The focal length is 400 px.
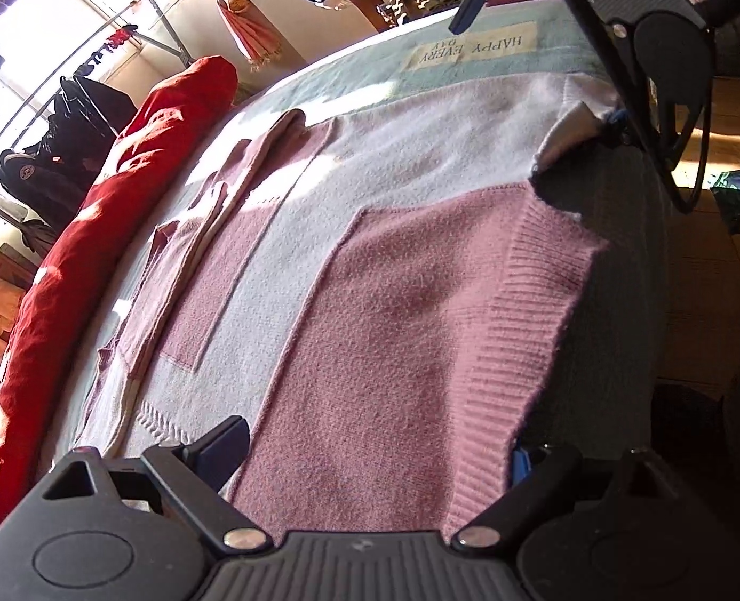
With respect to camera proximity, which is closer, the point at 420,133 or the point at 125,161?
the point at 420,133

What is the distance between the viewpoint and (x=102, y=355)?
1.446 ft

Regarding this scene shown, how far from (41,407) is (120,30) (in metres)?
2.417

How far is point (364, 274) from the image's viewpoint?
228mm

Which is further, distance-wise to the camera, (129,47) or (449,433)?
(129,47)

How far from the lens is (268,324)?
0.830ft

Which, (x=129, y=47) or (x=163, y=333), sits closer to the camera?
(x=163, y=333)

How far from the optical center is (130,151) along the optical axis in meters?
0.758

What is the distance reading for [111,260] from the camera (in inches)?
26.27

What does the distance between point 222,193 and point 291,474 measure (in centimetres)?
32.9

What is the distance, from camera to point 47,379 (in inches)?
21.60

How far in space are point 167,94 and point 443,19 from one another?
690 mm

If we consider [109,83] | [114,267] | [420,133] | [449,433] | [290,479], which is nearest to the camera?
[449,433]

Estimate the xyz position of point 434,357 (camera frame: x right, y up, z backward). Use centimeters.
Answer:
(2.9, -2.6, -17.7)

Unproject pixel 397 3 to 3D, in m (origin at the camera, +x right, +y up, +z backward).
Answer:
(0.080, 0.847, -0.901)

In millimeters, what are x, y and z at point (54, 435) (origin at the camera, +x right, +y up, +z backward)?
(-545, -221, -496)

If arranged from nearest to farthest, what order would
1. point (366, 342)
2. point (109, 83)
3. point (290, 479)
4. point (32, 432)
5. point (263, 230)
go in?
point (290, 479) < point (366, 342) < point (263, 230) < point (32, 432) < point (109, 83)

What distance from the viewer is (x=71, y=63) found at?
1.529 m

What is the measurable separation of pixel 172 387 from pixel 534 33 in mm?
469

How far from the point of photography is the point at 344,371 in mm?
198

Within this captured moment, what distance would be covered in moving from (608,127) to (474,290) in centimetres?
13.2

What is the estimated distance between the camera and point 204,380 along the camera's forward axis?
26.6cm

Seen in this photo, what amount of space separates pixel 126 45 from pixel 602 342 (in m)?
3.052
